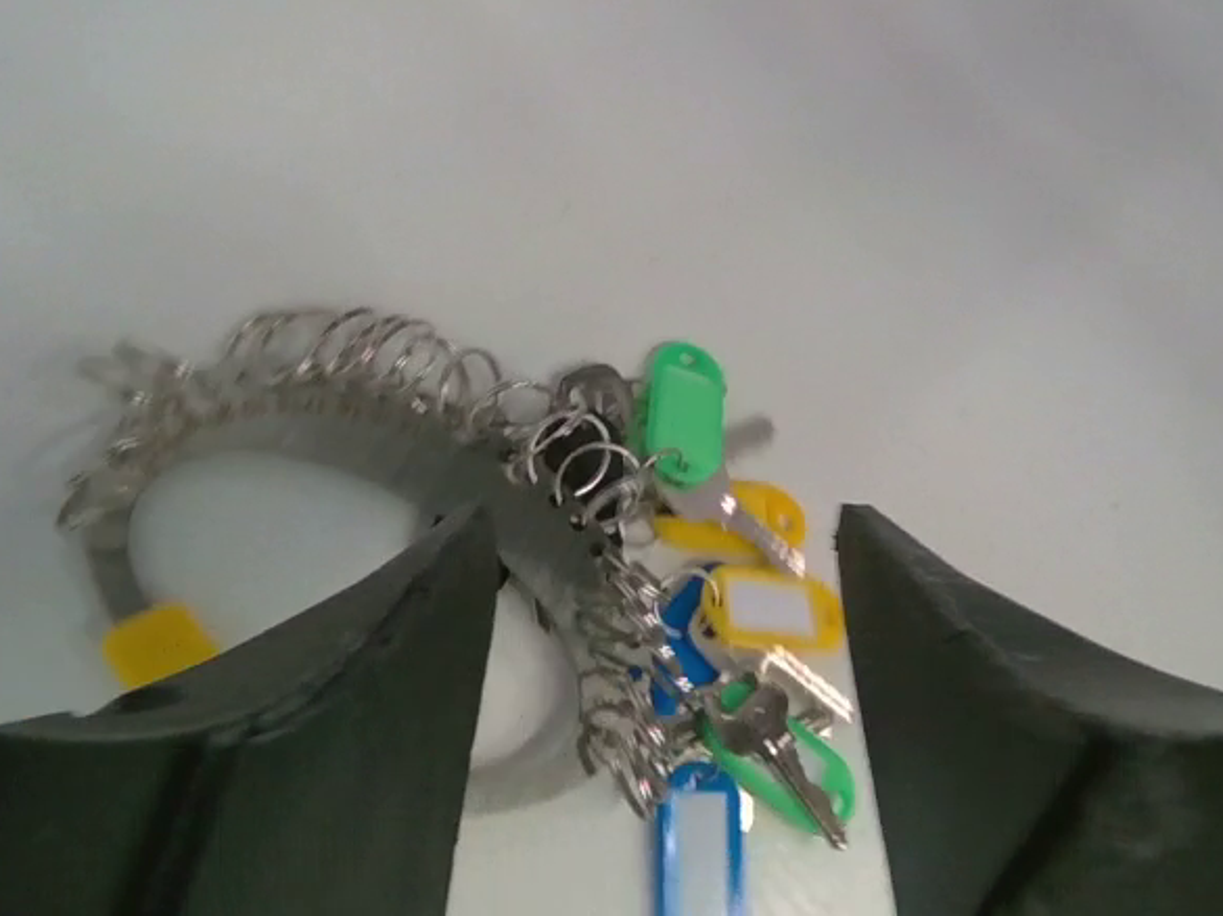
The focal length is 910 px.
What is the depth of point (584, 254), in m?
0.269
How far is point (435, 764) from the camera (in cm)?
10.9
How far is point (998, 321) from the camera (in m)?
0.337
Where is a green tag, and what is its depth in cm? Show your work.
Position in the image: (686, 381)
Edges: (644, 415), (724, 415)
Size in the image = 724 - 644 = 80 px
Real size ≈ 2.3 cm
Depth = focal length · real size / size in the image = 910 · 2.3 / 80 = 26.2 cm
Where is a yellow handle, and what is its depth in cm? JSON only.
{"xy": [157, 643], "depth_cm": 18.4}
